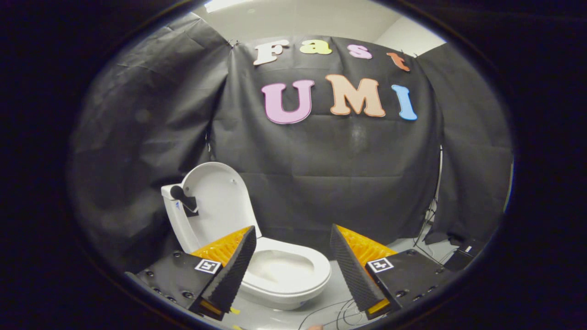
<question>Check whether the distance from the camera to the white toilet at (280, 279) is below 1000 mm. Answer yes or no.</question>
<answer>Yes.</answer>
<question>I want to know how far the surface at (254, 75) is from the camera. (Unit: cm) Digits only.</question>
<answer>73.9</answer>
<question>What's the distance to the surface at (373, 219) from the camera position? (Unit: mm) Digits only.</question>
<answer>798</answer>
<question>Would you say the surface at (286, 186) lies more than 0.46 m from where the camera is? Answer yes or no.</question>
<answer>Yes.</answer>
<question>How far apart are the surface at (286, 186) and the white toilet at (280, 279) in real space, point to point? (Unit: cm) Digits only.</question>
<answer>55.8</answer>
